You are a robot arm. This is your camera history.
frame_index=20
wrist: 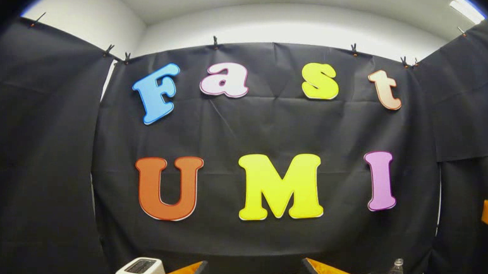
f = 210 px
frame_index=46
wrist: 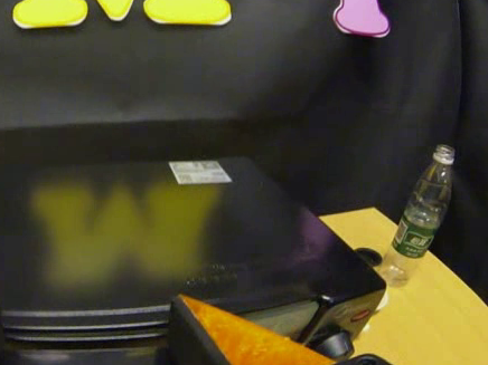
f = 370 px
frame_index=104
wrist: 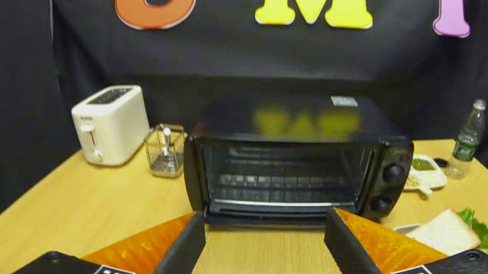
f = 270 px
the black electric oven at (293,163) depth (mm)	516
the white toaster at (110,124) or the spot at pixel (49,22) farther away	spot at pixel (49,22)
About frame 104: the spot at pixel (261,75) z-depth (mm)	682
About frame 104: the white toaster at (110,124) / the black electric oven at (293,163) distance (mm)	387
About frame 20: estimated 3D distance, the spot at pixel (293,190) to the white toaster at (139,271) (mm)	655
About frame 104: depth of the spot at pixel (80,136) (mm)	522
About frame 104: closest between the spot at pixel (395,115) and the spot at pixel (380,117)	spot at pixel (380,117)
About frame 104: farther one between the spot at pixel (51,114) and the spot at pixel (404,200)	spot at pixel (51,114)
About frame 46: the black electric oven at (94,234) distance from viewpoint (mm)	183
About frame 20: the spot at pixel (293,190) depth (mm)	736
